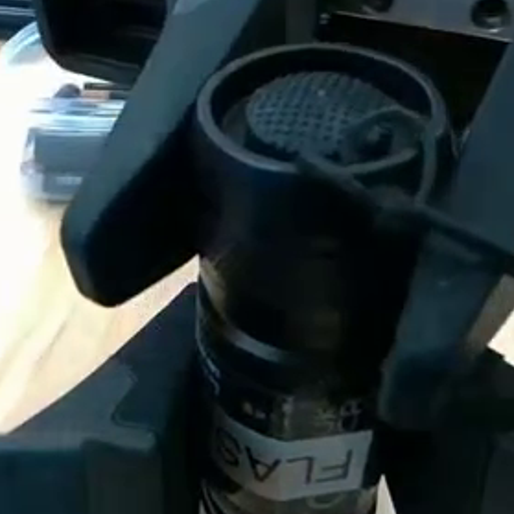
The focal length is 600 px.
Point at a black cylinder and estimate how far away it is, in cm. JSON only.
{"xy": [303, 280], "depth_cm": 6.1}
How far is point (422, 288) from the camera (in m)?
0.061
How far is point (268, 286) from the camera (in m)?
0.063
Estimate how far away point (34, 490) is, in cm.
3.6
